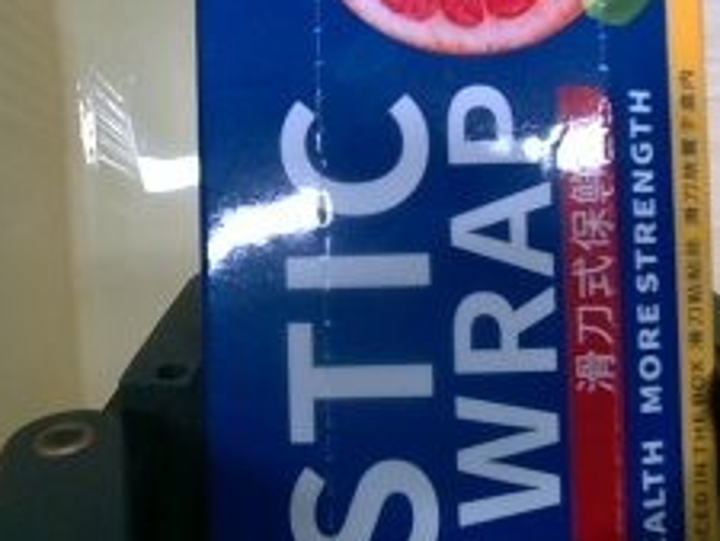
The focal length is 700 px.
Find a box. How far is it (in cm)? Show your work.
Pixel: (456, 123)
Endpoints: (206, 270), (708, 257)
Span in the image = sqrt((708 - 206)^2 + (270 - 257)^2) = 502 px
True span ≈ 5.1 cm
Distance = focal length * true span / span in the image = 700 * 5.1 / 502 = 7.1 cm
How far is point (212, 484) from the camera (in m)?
0.07
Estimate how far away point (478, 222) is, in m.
0.07
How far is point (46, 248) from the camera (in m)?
0.26
